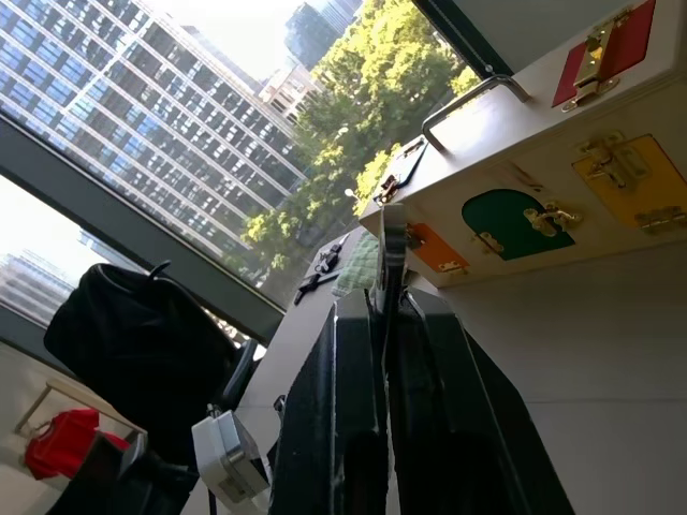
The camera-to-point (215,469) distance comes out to 24 cm.
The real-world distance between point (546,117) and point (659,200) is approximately 9 cm.
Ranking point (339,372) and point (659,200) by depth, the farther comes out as point (659,200).
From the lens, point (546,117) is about 28 cm away.
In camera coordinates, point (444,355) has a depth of 7 cm.
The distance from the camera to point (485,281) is 45 cm.
